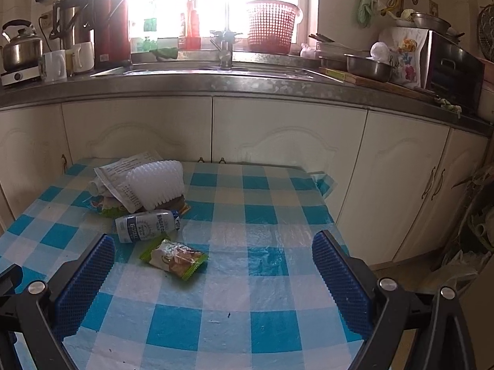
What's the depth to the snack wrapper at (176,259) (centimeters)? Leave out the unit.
29.9

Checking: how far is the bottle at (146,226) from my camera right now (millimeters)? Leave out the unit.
333

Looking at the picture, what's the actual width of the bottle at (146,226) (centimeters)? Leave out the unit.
4.1

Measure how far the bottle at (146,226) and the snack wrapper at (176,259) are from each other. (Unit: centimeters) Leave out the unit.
6.8

